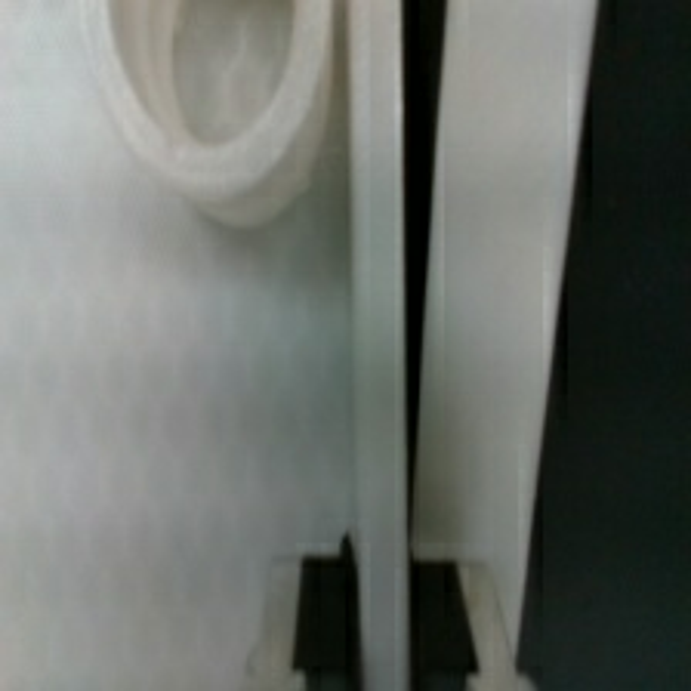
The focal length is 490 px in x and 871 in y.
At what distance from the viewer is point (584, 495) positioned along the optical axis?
110mm

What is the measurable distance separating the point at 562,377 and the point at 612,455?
15 mm

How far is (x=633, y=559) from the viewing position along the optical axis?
110 mm

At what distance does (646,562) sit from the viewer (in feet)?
0.359

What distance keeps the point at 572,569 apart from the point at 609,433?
20mm

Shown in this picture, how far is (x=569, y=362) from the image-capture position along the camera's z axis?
0.106 meters

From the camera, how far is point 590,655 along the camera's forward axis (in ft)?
0.381

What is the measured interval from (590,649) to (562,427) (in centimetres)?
3.3

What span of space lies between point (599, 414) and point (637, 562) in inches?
0.87

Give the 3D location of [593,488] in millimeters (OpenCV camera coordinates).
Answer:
(54, 19, 109)

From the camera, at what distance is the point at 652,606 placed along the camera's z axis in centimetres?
11.1

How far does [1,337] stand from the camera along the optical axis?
0.100 meters

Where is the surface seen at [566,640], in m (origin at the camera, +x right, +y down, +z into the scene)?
(0.052, 0.040, 0.117)

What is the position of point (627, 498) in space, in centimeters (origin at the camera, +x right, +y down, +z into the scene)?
(6.1, 2.0, 10.8)

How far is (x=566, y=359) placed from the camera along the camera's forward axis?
4.16 inches

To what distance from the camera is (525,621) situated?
0.118 meters
